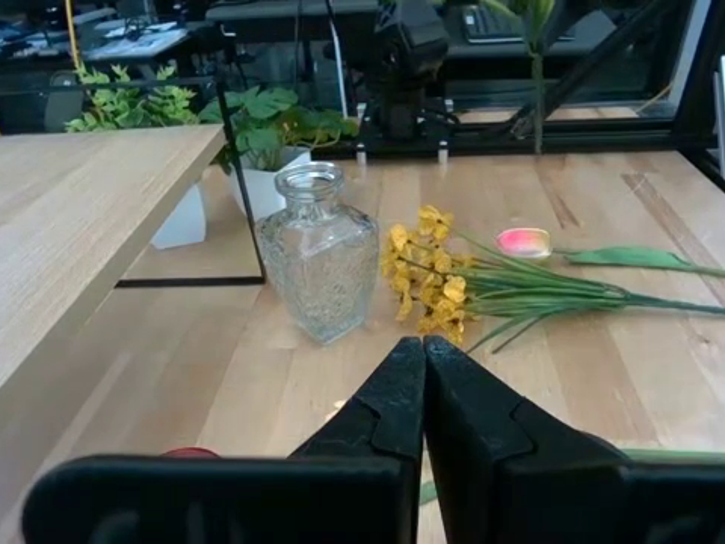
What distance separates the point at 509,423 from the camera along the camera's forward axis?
6.6cm

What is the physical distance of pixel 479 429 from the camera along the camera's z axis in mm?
65

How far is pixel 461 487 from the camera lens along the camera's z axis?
0.243 ft

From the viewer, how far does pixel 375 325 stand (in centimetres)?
39.6

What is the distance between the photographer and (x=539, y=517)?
0.046m

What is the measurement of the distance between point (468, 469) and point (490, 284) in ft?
1.116

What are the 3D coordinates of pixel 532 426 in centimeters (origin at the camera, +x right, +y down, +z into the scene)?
(2.3, 2.1, 6.5)

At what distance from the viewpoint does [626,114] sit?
2.348 feet

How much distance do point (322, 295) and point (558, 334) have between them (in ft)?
0.599

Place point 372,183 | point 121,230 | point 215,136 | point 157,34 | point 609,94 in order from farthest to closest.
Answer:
point 157,34 → point 609,94 → point 372,183 → point 215,136 → point 121,230

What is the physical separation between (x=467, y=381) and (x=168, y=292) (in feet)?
1.393

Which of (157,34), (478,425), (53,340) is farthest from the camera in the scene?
(157,34)

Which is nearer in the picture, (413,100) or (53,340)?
(53,340)

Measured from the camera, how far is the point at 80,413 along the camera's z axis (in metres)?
0.343

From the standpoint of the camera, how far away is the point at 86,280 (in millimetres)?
208

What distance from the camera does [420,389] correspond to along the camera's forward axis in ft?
0.262

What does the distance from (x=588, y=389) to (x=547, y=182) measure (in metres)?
0.326

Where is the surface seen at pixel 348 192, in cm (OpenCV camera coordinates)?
(-1.8, -9.7, 60.2)

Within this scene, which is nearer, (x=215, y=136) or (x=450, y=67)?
(x=215, y=136)

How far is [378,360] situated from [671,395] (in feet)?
0.647

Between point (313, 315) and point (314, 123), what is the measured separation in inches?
9.80

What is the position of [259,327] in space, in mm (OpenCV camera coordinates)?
(-86, 46, 405)

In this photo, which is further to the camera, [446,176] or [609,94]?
[609,94]
